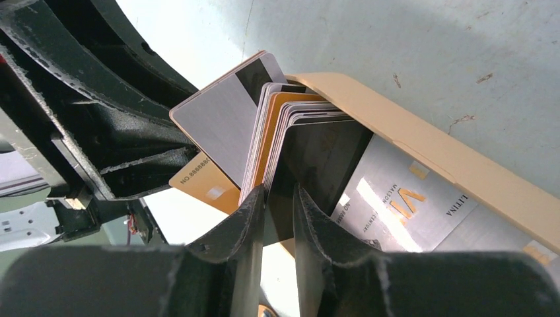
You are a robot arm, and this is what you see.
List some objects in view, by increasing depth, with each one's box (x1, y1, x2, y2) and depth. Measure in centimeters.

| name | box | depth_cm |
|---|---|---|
| cardboard box | [287, 73, 560, 254] | 9.2 |
| silver plastic card | [435, 205, 560, 289] | 11.9 |
| silver plastic card | [170, 52, 287, 187] | 13.3 |
| silver plastic card | [331, 135, 477, 252] | 14.7 |

